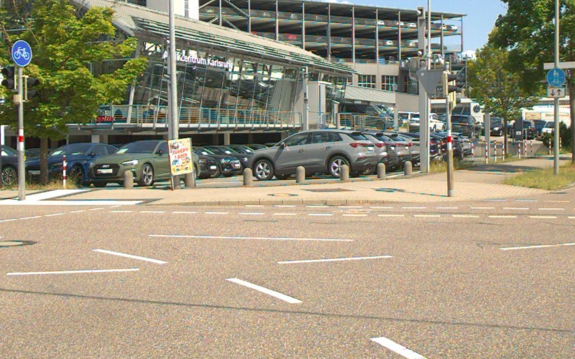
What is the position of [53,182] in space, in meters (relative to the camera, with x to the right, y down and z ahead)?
(-6.59, 0.09, 23.37)

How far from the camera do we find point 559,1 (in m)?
29.1

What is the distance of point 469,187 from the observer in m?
23.3

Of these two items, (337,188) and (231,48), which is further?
(231,48)

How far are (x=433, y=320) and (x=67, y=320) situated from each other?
3.07 metres

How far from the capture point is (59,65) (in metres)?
22.1

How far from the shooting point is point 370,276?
9.11 meters

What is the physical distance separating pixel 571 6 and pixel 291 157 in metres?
10.9

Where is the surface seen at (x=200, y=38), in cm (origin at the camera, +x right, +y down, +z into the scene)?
(-528, -816, 4998)

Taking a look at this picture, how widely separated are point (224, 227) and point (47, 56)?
10.3 metres

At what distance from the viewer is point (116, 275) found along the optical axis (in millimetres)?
9371

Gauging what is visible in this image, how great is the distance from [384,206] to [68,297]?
1127cm

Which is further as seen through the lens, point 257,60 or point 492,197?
point 257,60

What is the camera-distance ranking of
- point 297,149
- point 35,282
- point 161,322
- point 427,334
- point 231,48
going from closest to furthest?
1. point 427,334
2. point 161,322
3. point 35,282
4. point 297,149
5. point 231,48

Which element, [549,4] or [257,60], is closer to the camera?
[549,4]

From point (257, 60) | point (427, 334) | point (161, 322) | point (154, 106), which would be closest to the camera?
point (427, 334)

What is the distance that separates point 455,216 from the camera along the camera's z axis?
15.8 m

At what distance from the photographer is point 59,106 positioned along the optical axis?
22.3 metres

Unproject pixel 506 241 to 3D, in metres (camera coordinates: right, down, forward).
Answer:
(3.15, 0.84, 12.02)

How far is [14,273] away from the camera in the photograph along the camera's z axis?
31.5ft

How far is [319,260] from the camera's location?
33.9 ft

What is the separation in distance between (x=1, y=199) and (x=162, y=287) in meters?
13.8

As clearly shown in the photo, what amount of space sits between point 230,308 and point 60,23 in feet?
53.5
